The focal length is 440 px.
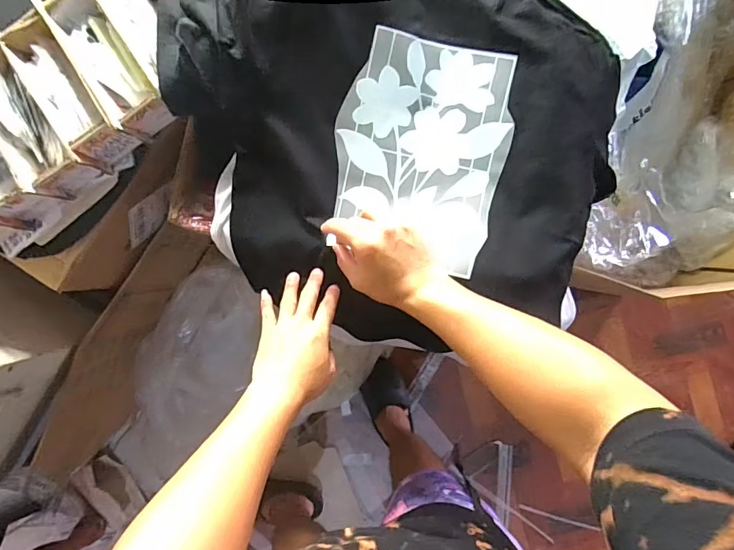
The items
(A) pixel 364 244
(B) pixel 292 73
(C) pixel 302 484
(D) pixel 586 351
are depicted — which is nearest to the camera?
(D) pixel 586 351

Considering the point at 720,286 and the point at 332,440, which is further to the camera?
the point at 332,440

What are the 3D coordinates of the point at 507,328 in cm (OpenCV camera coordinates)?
(11.9, 4.5, 36.9)

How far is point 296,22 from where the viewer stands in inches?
19.40

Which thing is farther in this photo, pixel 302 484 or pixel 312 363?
pixel 302 484

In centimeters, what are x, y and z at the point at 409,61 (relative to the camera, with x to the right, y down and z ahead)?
(5.2, -26.2, 53.5)

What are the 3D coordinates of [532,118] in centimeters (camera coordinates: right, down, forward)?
(20.1, -19.0, 53.1)

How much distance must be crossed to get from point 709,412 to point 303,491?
3.783ft

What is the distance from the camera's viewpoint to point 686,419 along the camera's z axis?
0.27m

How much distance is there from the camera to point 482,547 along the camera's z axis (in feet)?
1.54

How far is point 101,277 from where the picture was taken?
668mm

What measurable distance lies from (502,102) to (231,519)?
20.49 inches

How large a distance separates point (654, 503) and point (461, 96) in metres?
0.47

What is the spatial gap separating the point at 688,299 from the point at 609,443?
120.1cm

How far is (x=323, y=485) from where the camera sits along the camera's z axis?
1.18 meters

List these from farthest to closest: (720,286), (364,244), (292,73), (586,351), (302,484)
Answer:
(302,484), (720,286), (292,73), (364,244), (586,351)

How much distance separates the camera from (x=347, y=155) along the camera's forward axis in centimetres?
54.6

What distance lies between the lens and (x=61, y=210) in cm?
58.4

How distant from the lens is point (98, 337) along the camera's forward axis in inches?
29.42

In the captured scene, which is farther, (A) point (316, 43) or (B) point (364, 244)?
(A) point (316, 43)

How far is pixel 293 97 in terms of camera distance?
0.52 meters

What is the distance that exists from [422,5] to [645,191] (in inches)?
20.81

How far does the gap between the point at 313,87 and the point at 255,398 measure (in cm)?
36.1
